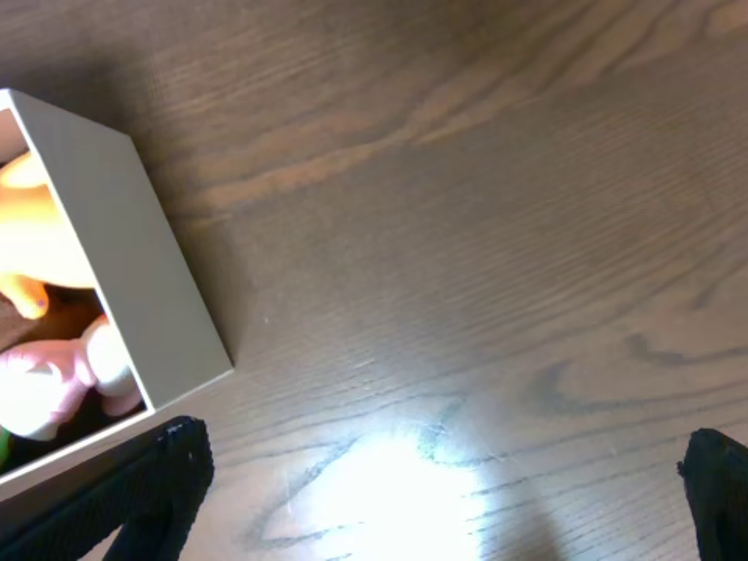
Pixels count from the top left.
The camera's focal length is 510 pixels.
The pink-and-white toy at (39, 376) lies roughly 30.1 centimetres from the fingertips.
Right now, the orange toy at (13, 239) is 32.4 centimetres from the gripper tips.
